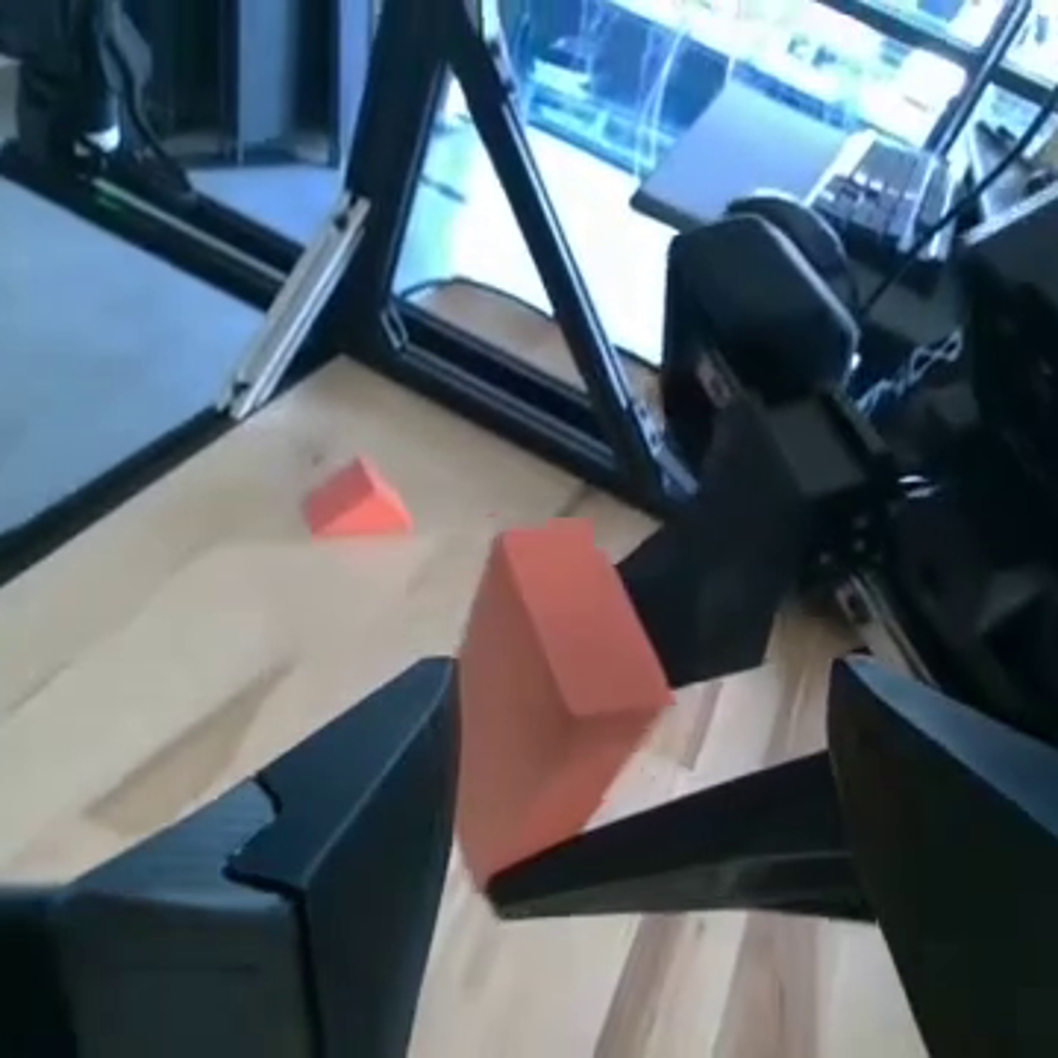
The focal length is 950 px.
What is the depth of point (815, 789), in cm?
14.4
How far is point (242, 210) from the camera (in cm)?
68.7
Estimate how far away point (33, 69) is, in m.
0.620
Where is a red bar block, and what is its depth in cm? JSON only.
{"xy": [562, 674], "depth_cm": 11.9}
